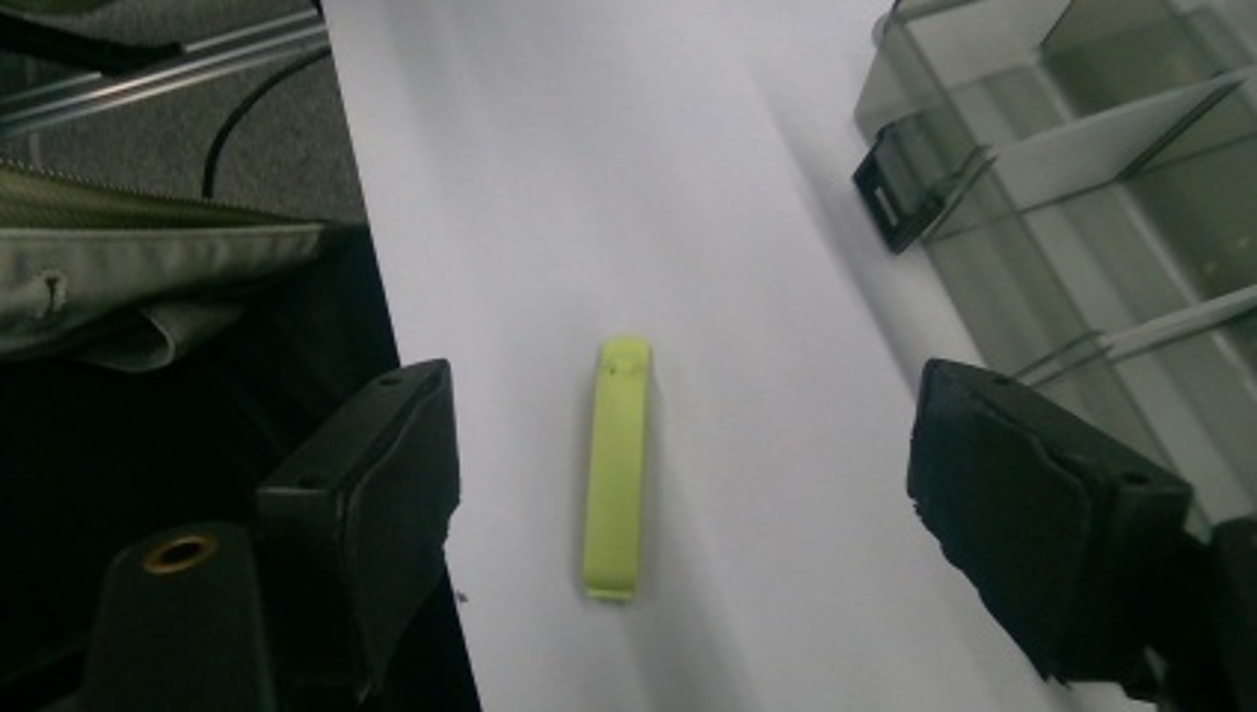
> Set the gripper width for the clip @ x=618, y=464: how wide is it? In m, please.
0.014 metres
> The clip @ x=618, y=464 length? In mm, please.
67 millimetres
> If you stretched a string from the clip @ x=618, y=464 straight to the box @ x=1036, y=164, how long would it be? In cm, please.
12.6 centimetres
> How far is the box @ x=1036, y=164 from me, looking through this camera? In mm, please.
157 millimetres
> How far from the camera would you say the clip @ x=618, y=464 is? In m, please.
0.159 metres
